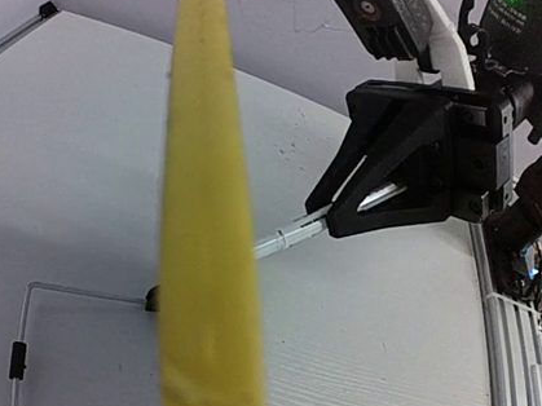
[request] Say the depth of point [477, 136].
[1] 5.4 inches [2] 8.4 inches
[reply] [2]
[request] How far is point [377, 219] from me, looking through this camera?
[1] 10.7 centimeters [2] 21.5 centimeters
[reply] [2]
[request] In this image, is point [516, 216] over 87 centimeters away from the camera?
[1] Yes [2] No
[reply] [2]
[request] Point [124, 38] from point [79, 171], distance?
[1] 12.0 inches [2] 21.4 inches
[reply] [1]
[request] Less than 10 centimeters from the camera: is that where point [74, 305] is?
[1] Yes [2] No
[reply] [2]
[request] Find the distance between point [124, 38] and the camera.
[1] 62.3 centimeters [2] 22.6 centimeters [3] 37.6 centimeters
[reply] [1]
